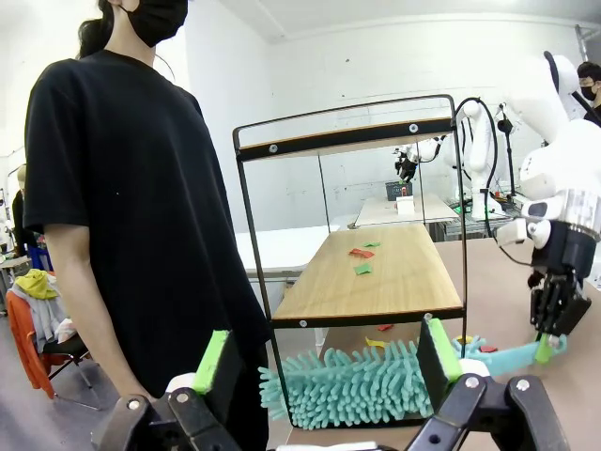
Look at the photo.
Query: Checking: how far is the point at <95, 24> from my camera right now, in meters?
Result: approx. 0.43 meters
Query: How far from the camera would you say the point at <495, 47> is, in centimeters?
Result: approx. 274 centimeters
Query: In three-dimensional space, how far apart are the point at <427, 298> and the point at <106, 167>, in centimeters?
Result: approx. 41 centimeters
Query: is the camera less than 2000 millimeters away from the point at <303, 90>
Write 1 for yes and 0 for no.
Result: 0
